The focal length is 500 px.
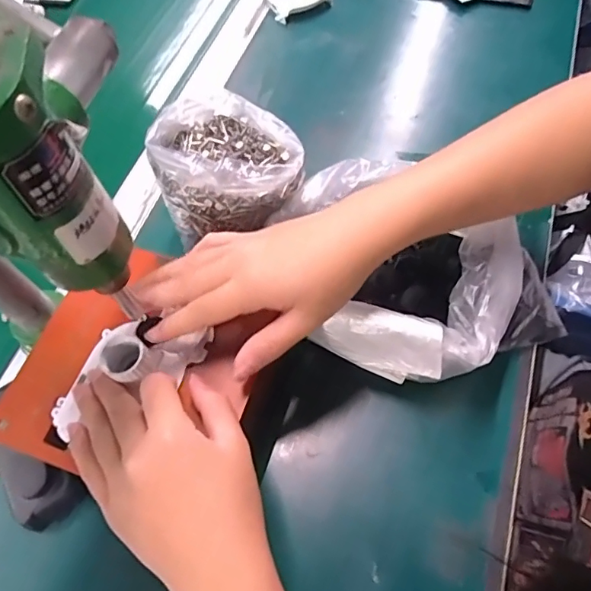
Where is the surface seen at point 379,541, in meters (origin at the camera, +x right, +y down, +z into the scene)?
(0.056, 0.163, 0.337)

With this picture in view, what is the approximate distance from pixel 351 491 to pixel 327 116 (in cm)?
36.3

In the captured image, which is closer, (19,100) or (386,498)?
(19,100)

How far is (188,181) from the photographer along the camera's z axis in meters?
0.35

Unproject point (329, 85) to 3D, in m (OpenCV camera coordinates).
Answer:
(0.036, -0.225, 0.536)

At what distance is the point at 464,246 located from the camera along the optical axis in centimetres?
37.0

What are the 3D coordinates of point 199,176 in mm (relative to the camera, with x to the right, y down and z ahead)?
(-67, -83, 349)

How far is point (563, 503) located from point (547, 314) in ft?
0.44

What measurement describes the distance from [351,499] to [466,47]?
18.89 inches

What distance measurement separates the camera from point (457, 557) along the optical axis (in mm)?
329

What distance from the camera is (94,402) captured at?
301 millimetres

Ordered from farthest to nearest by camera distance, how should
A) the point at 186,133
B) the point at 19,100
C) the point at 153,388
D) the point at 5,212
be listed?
the point at 186,133, the point at 153,388, the point at 5,212, the point at 19,100

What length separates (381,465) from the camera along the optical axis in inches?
14.23

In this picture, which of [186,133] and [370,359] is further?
[186,133]

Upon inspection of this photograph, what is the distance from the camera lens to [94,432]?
29.0 cm

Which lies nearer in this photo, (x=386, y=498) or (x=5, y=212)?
(x=5, y=212)

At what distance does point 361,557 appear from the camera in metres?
0.33

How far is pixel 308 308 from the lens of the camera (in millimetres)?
293

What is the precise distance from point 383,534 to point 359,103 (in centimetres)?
40.4

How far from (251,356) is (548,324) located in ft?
0.74

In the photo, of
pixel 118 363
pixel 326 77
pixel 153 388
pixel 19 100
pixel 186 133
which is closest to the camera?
pixel 19 100

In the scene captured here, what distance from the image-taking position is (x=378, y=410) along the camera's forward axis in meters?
0.38

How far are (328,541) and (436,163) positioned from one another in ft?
0.84
